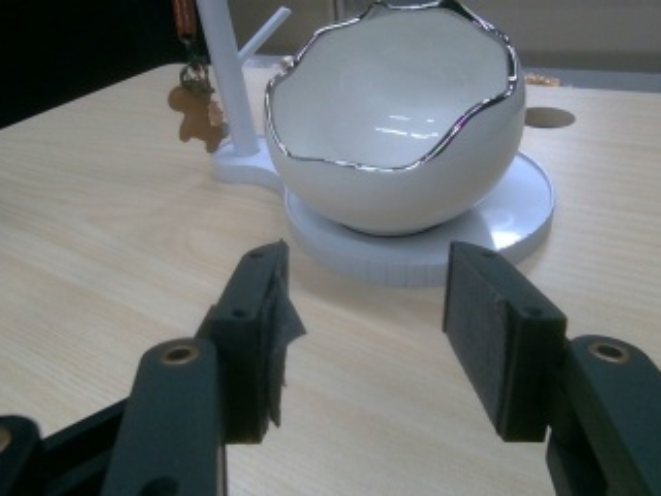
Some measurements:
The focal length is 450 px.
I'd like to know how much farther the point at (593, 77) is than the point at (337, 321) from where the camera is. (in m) 1.222m
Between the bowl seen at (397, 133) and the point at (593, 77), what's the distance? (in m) 1.500m
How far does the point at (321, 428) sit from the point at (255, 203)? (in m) 0.182m
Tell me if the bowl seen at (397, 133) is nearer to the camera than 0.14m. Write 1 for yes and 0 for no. 0
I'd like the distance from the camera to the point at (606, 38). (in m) 1.321m
